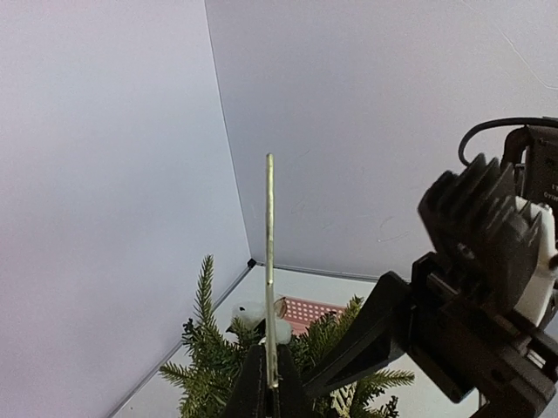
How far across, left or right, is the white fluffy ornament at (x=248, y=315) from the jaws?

Approximately 22 millimeters left.

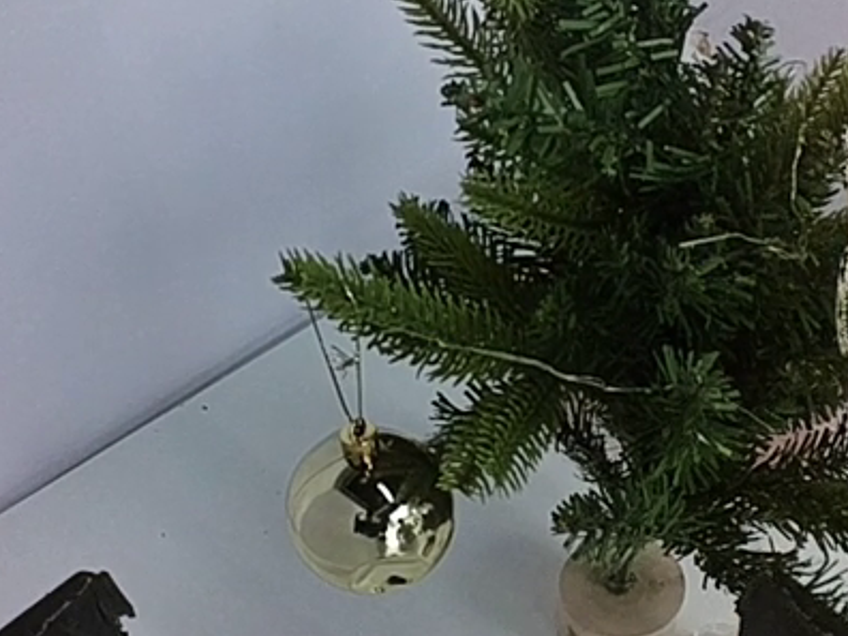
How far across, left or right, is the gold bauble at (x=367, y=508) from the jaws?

Approximately 22 millimeters left.

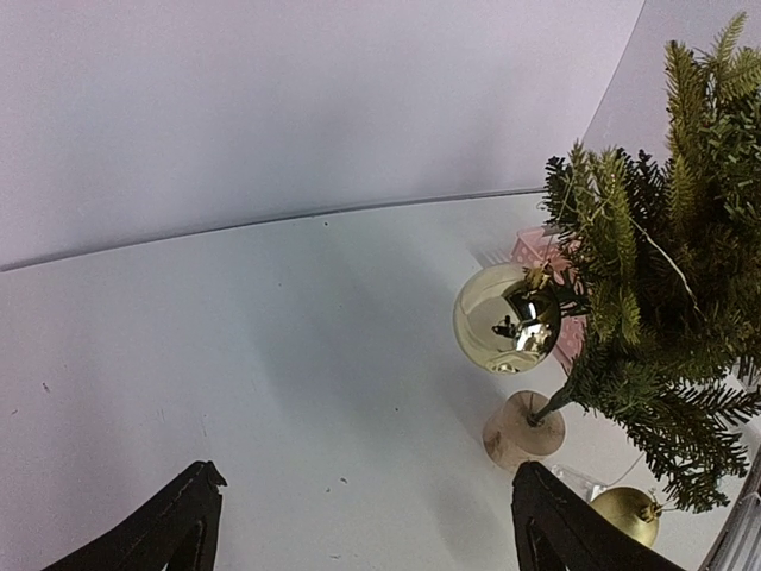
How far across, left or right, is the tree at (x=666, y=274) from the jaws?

Approximately 145 millimeters right.

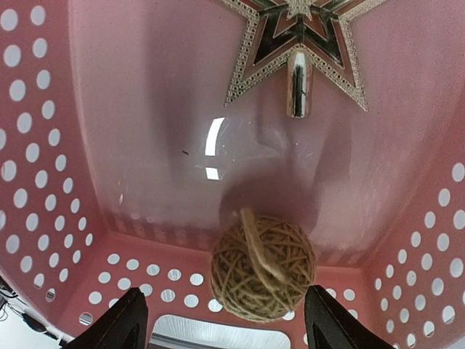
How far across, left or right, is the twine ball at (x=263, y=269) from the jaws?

Approximately 17 millimeters right.

